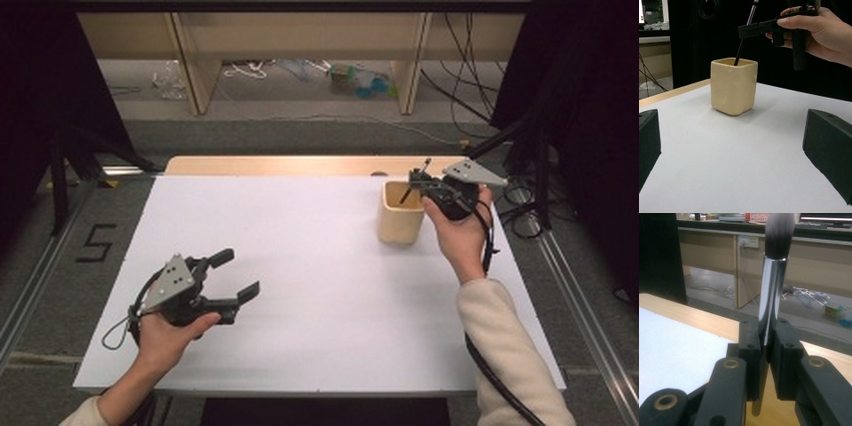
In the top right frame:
Along the viewing direction, how far away is the cream square cup at [733, 87] (centimetres)?
38.8
Give me the depth of the point at [756, 121]. [centimetres]
40.7
the depth at the point at [730, 154] (centimetres)?
29.8
